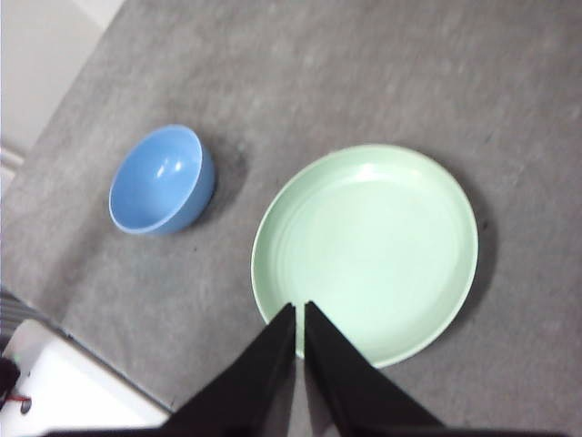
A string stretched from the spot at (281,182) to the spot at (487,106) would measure 8.3 inches.
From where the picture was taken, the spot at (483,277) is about 12.5 inches away.
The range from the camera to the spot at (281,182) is 17.5 inches.
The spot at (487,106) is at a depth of 14.6 inches.
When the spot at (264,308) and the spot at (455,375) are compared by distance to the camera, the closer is the spot at (455,375).
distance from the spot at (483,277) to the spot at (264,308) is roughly 7.2 inches
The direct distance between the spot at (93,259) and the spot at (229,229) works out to 8.5 inches.
